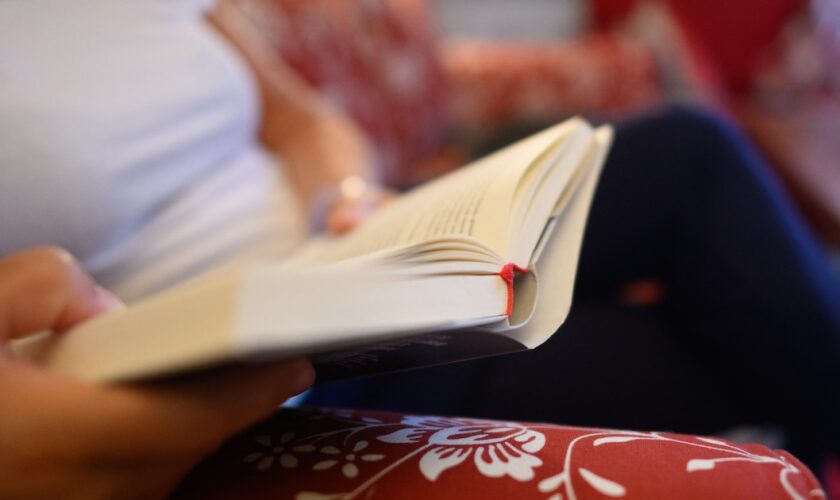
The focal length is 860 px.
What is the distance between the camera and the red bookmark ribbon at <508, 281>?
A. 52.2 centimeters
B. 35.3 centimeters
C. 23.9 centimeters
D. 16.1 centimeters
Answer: B
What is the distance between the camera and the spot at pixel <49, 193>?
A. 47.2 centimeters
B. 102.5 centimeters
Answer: A
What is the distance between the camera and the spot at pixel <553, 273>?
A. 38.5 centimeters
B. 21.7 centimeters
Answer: A
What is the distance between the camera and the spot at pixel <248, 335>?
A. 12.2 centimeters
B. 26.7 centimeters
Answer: B
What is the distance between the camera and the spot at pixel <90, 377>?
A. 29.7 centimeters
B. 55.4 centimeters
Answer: A
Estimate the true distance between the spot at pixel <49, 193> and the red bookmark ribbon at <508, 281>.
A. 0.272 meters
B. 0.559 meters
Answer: A
